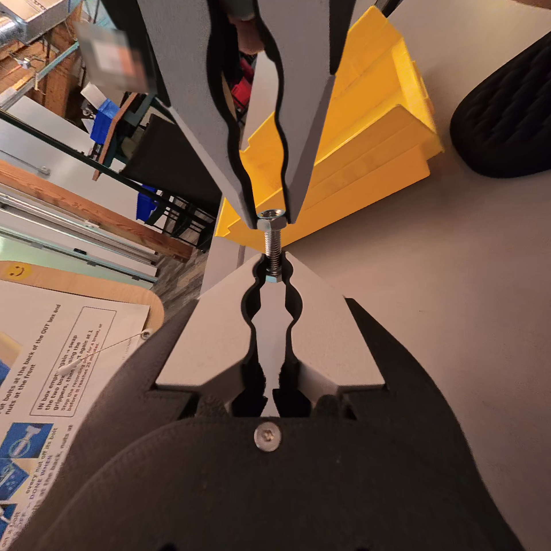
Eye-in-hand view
**Question:** camera to the timber beam near 89,208 distance pls
I need it in inches. Number only.
**Answer:** 95.8

**Question:** distance from camera to the nut near 270,219? I need it in inches. Number only.
**Answer:** 4.8

**Question:** what's the real distance the timber beam near 89,208 to the spot at 204,195
I need it in inches. Number only.
**Answer:** 91.4

**Question:** Is the spot at 24,252 less than 300 inches away from where the picture was taken?
**Answer:** yes

**Question:** Give the depth of the plain grey table near 432,298 relative to the camera. I need it in inches. Number only.
**Answer:** 8.1

**Question:** Do you think the spot at 204,195 or the yellow bin near 372,167 is closer to the camera?
**Answer:** yellow bin near 372,167

**Question:** Which has more distance from the camera: the spot at 3,145 or the spot at 514,506?
**Answer:** spot at 3,145

**Question:** What's the range from the camera to the bolt near 273,253? I need it in inches. Number only.
**Answer:** 5.3

